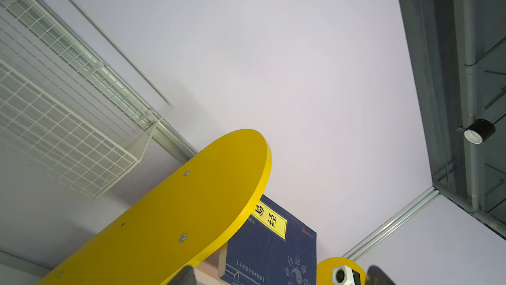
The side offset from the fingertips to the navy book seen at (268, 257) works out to 1.8 centimeters to the left.
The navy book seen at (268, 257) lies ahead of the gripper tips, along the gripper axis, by 15.1 centimeters.
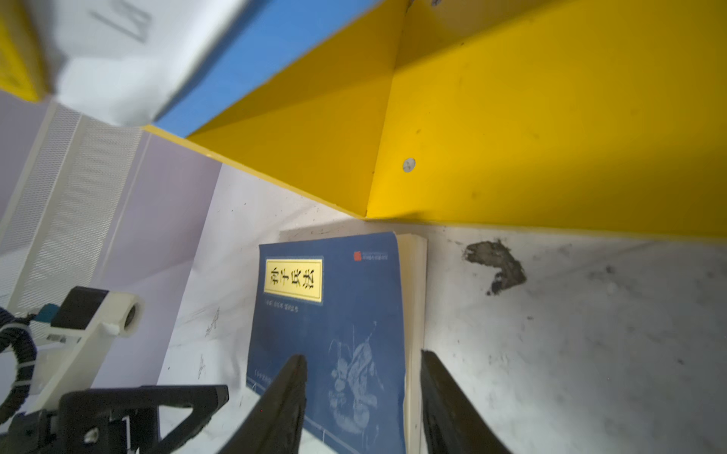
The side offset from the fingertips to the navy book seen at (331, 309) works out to 1.8 centimeters to the left.
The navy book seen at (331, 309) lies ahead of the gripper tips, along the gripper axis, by 7.5 centimeters.
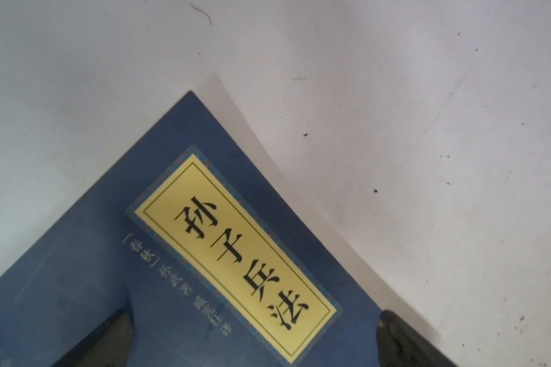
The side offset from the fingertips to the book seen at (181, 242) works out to 2.7 centimeters to the left.
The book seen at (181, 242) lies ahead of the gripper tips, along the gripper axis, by 1.4 centimeters.
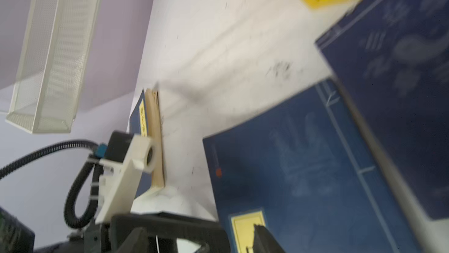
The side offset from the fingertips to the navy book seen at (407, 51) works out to 12.6 centimeters to the right.
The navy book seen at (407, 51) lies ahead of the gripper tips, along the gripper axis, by 6.3 centimeters.
